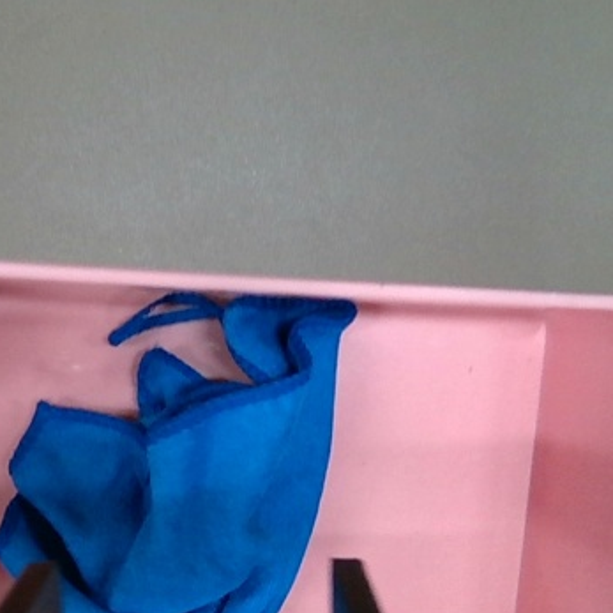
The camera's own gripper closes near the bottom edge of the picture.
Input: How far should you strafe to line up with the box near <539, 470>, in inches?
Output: Right by 5.8 in
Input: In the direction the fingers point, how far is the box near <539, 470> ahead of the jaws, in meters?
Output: ~0.140 m
